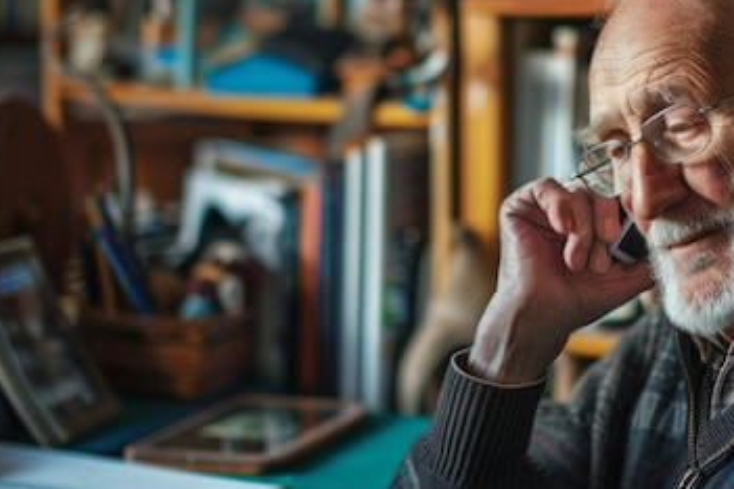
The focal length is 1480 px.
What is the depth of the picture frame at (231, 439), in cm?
187.7
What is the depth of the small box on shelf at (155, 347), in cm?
211.7
